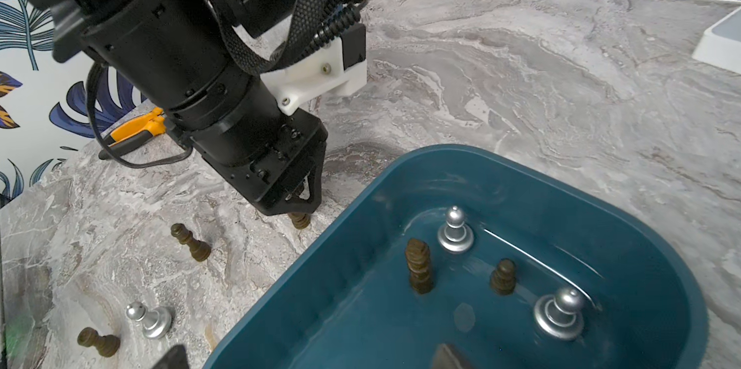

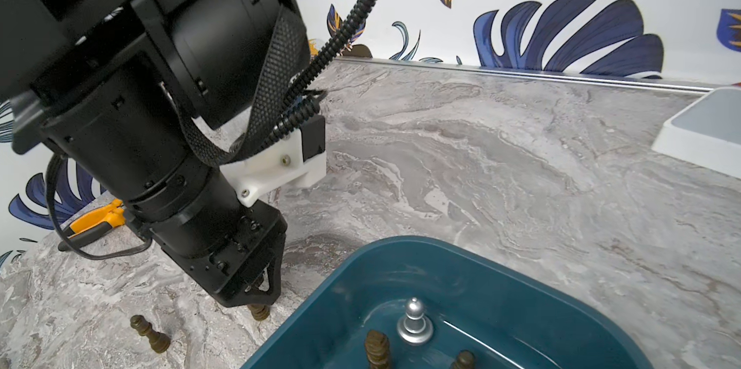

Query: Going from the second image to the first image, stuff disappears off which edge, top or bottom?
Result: Top.
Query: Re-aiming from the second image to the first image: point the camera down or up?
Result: Down.
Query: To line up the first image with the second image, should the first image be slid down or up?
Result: Down.
